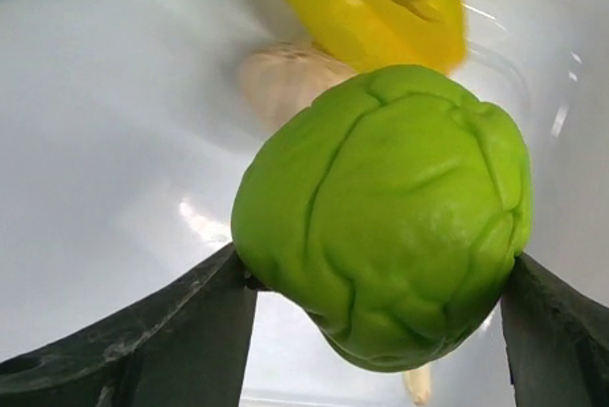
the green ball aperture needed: 5.8 centimeters
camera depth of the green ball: 11.0 centimeters
